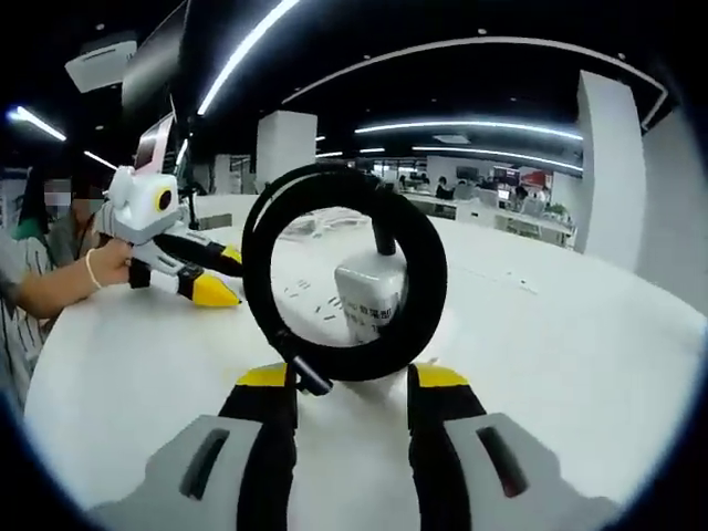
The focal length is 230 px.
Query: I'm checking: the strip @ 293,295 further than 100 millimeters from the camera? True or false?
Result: true
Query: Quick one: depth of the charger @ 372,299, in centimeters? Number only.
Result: 10.6
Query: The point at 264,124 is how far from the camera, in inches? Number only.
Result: 161.1
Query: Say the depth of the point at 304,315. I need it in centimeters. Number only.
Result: 17.4
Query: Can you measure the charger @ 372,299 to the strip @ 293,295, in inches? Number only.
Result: 4.3
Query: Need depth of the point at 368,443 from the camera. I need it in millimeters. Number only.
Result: 97
